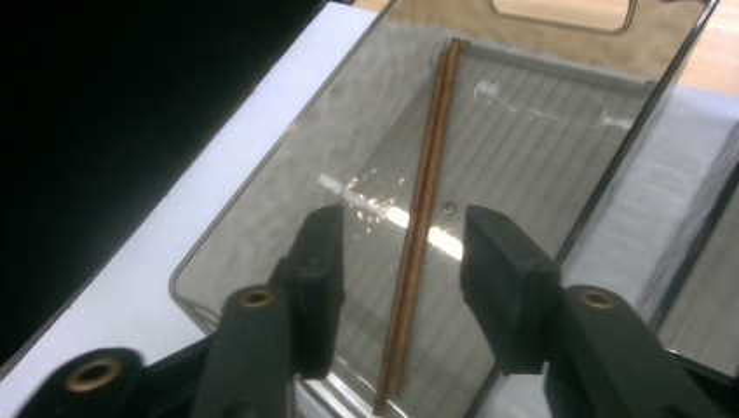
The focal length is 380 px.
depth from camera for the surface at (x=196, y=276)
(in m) 0.203 m
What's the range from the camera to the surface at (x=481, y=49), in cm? 28.3 cm
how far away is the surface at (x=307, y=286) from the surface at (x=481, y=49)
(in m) 0.268 m
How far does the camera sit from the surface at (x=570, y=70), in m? 0.249 m
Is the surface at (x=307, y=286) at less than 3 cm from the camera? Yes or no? no
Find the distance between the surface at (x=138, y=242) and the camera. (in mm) 327 mm
